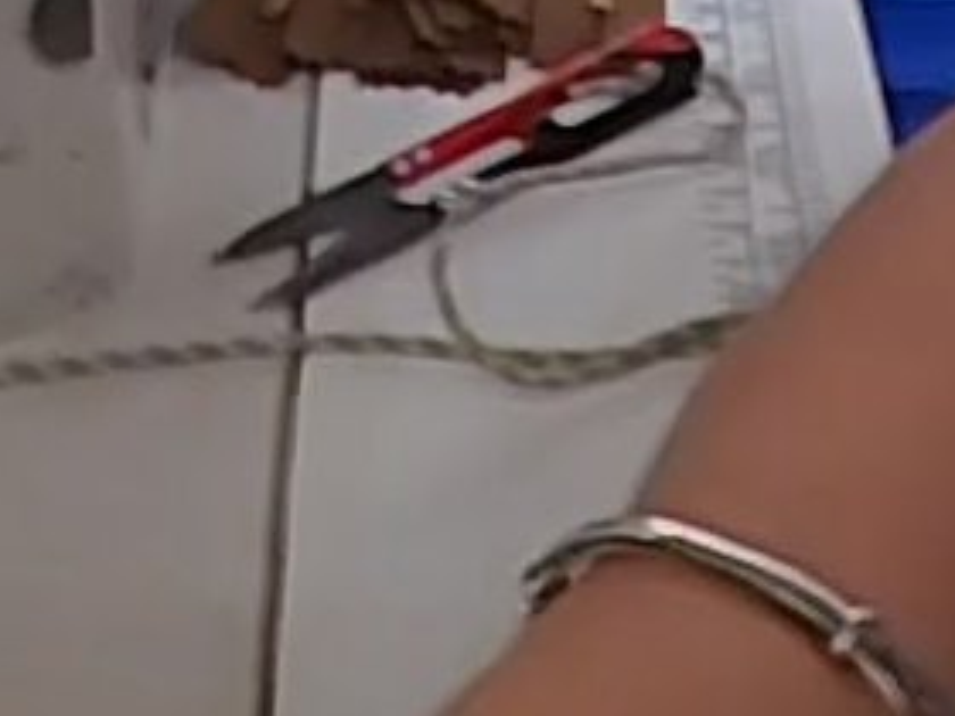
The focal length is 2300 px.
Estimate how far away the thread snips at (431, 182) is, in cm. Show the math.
Opposite edges: (223, 263), (683, 27)
True span ~ 9.9 cm
Span in the image = sqrt((683 - 223)**2 + (263 - 27)**2) = 517 px
Distance = focal length * true span / span in the image = 2300 * 9.9 / 517 = 44.0 cm
